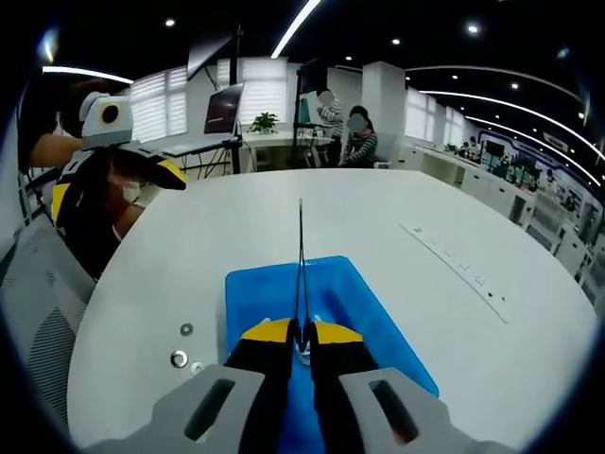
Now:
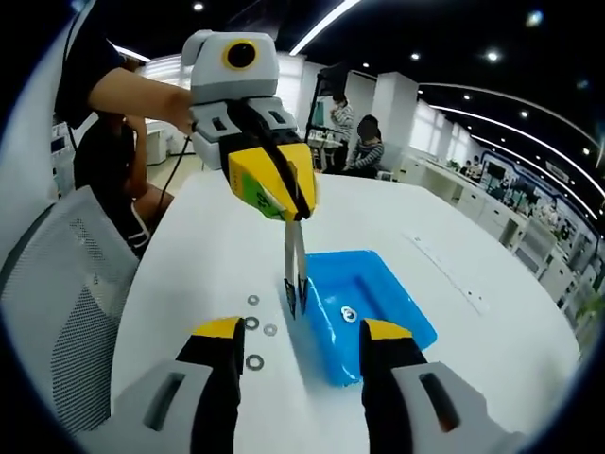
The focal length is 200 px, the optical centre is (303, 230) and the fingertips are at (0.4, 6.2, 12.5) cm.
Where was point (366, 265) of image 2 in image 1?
[335, 274]
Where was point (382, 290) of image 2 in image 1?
[353, 303]
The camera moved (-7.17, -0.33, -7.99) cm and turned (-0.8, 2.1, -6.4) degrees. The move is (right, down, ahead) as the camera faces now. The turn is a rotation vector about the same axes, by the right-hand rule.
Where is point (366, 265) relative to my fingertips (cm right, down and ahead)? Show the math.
Match in image 1: (335, 274)
Lens distortion: small
Without the rotation = (335, 274) rotated by (0.8, -2.1, 6.4) degrees = (323, 274)
Parallax in x = 323 - 366 = -43 px
Pixels from centre = 323 - 303 = 20 px
Depth = (focal length · move right - pixels from centre · move ahead) / parallax = (200 · (-7.17) - 20 · (-7.99)) / (-43) = (-1434 - (-159.8)) / (-43) = -1274.2 / (-43) = 29.6 cm
Right of the camera ≈ 9.7 cm
Down from the camera ≈ 5.3 cm
From the fingertips = (right, down, depth) - fingertips = (9.7, 5.3, 29.6) - (0.4, 6.2, 12.5) = (9.3, -0.9, 17.1) cm
Between the fingers? no
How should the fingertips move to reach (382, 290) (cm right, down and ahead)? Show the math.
Match in image 1: (353, 303)
Lens distortion: too large to triangulate
Depth ≈ 25.6 cm
Right of the camera ≈ 11.0 cm
Down from the camera ≈ 8.4 cm
From the fingertips = (right, down, depth) - fingertips = (11.0, 8.4, 25.6) - (0.4, 6.2, 12.5) = (10.6, 2.2, 13.1) cm
Between the fingers? no
